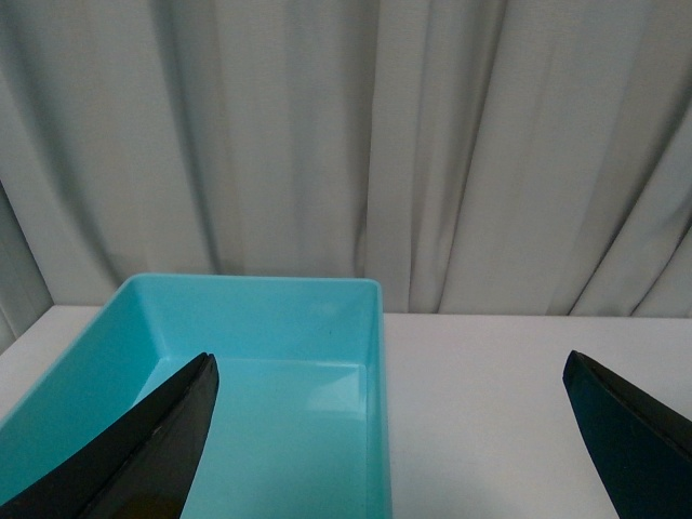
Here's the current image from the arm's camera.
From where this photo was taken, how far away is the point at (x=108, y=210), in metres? 0.466 metres.
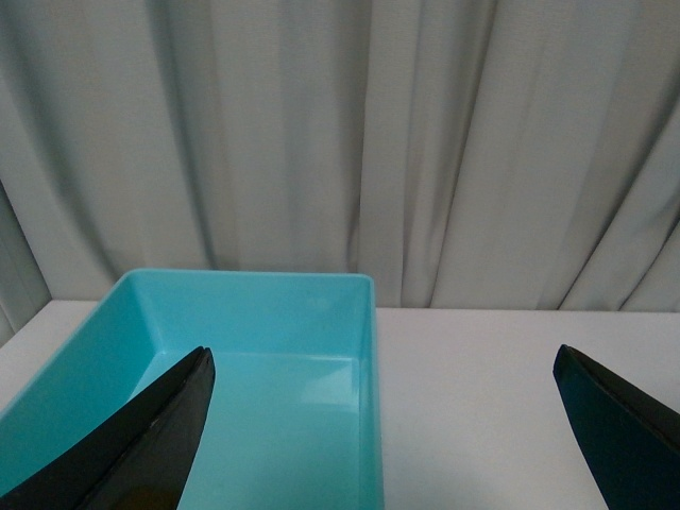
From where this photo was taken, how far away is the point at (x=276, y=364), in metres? 0.450 metres.
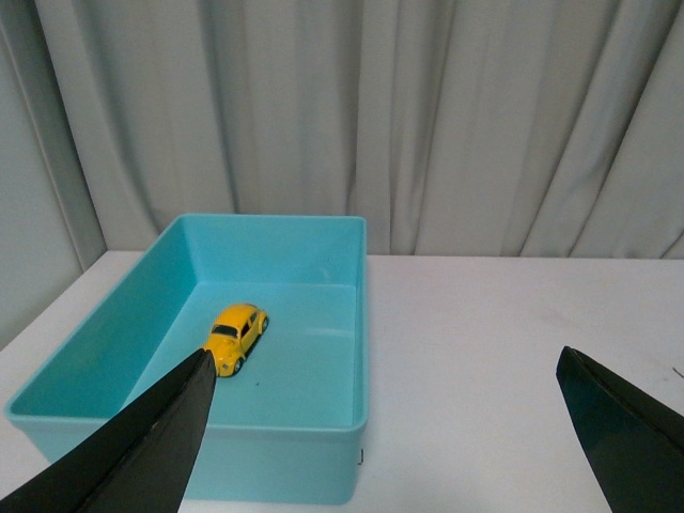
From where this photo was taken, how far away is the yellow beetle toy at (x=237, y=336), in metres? 0.431 metres.
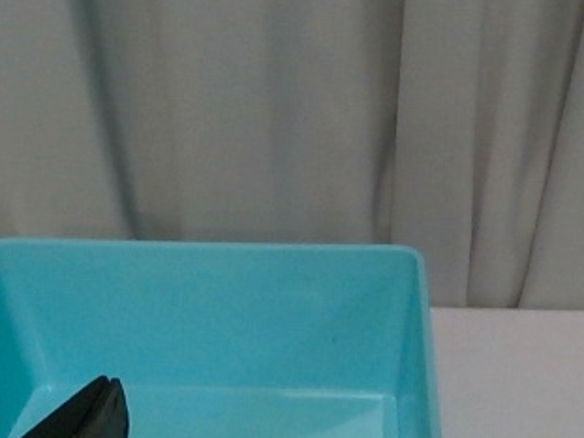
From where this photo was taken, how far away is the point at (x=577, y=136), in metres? 0.427 metres.
